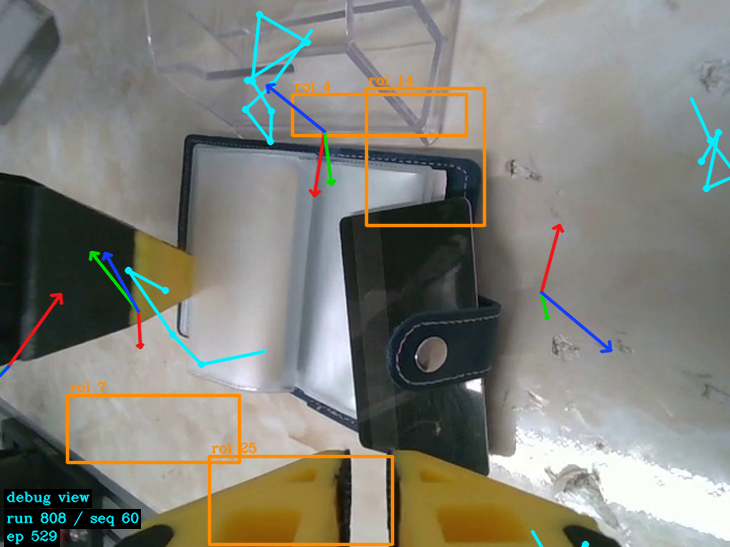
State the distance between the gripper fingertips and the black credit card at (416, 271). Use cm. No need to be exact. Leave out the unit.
8

